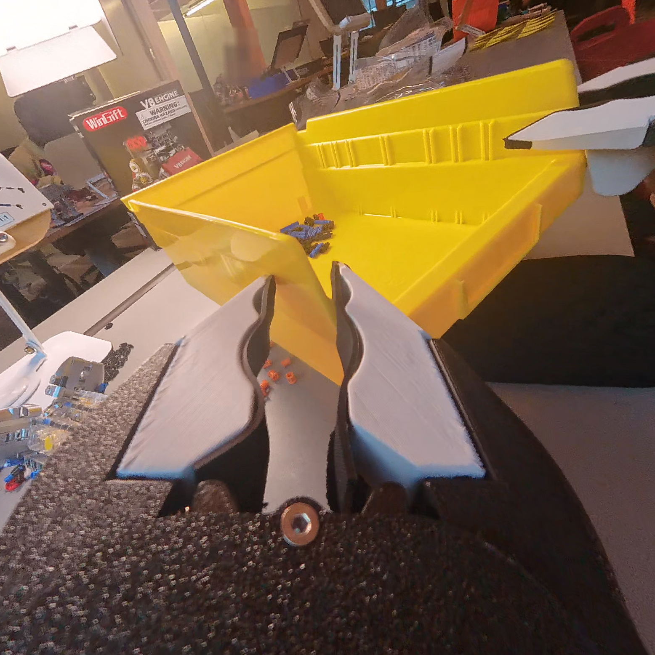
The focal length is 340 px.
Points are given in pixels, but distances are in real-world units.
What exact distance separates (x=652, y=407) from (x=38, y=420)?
0.394 meters

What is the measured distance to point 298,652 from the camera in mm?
42

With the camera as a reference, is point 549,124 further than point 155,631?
Yes

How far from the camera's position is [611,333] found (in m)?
0.228

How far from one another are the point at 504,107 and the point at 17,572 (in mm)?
295

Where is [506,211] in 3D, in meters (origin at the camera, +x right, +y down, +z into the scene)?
(0.091, -0.061, 0.178)

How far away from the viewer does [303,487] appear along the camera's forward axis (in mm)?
224

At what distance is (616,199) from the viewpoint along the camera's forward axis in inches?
14.51

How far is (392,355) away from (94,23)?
793 mm

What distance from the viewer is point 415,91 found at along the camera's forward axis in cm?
50.4

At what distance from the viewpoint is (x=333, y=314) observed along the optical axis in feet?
0.446

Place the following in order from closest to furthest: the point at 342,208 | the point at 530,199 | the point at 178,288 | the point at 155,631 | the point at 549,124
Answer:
the point at 155,631 → the point at 530,199 → the point at 549,124 → the point at 342,208 → the point at 178,288

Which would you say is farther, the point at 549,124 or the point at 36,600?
the point at 549,124

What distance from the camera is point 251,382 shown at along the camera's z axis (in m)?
0.082

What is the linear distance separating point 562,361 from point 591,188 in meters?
0.291

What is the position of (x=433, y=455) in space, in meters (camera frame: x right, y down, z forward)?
(0.020, 0.025, 0.069)

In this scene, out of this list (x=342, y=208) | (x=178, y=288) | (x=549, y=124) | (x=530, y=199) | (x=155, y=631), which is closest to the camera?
(x=155, y=631)

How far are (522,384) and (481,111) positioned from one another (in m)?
0.187

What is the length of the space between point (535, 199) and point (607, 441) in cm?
13.8

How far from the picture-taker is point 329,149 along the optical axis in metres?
0.355

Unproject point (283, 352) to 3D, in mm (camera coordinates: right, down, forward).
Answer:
(-44, 23, 326)

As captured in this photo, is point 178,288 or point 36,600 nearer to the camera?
point 36,600

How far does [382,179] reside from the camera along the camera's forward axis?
32.2 centimetres
